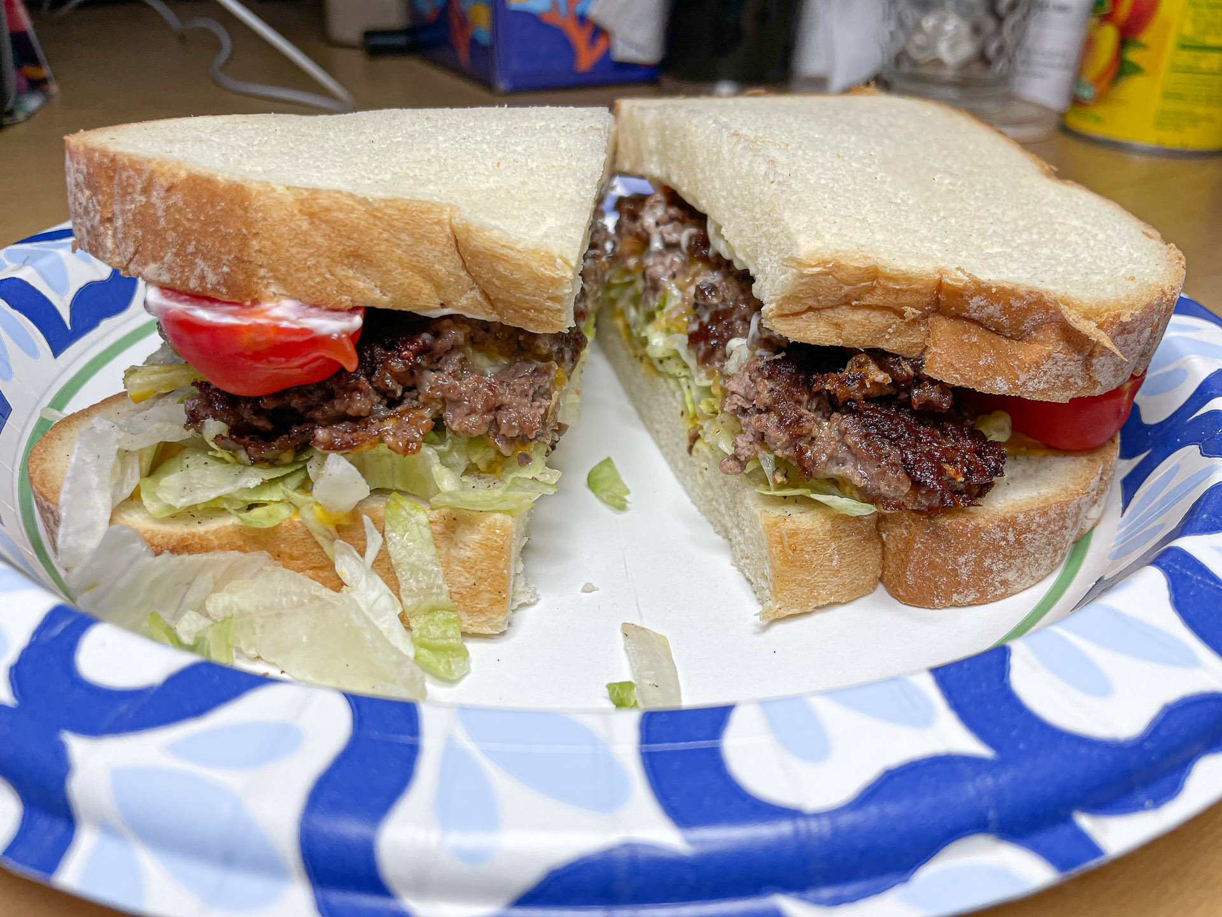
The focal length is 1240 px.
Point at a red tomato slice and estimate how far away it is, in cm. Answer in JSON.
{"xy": [257, 340], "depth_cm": 20.7}
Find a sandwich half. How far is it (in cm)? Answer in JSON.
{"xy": [337, 337], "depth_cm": 21.1}
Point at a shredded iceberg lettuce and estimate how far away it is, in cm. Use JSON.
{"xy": [316, 633], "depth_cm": 20.7}
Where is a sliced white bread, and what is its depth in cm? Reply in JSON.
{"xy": [914, 235], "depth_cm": 23.1}
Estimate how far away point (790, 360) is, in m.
0.240
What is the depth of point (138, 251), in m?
0.213
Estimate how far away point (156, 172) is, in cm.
21.0
